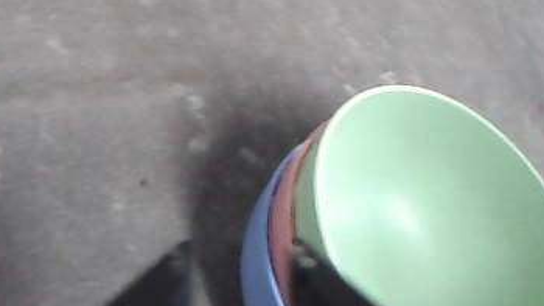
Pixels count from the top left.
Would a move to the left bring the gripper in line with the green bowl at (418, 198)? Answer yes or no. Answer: No.
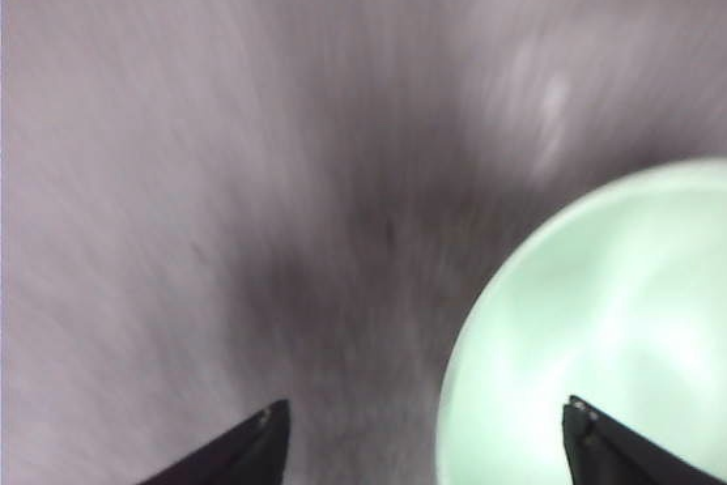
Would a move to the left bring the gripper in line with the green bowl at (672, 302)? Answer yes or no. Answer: No.
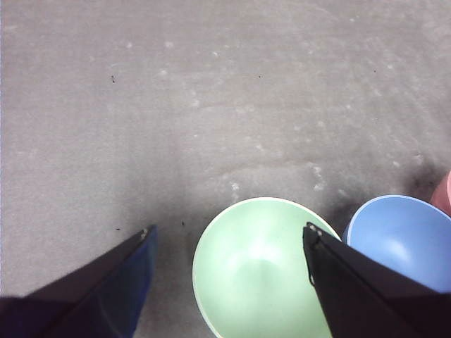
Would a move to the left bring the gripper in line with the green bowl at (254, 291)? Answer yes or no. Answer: No.
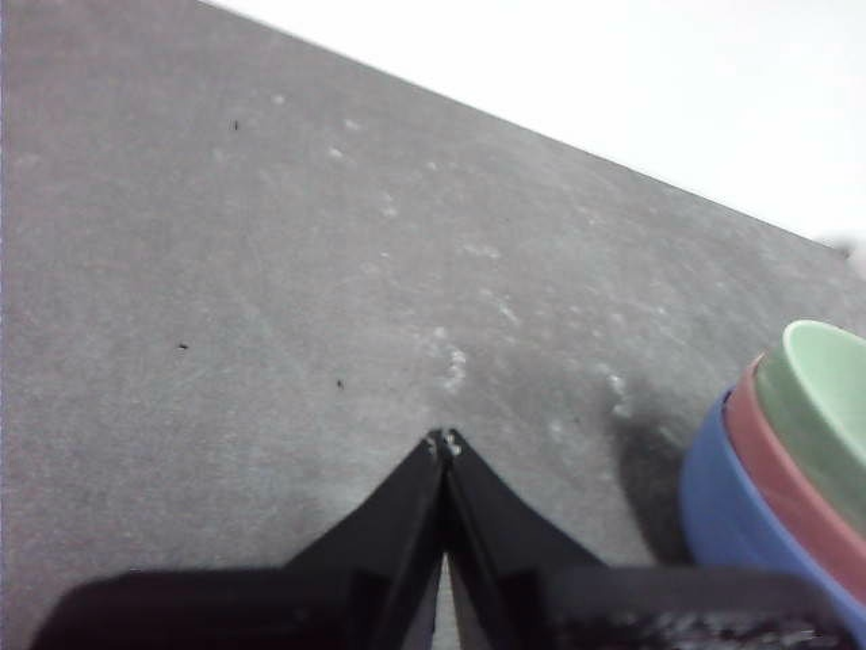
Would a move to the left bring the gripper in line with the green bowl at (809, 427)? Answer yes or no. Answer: No.
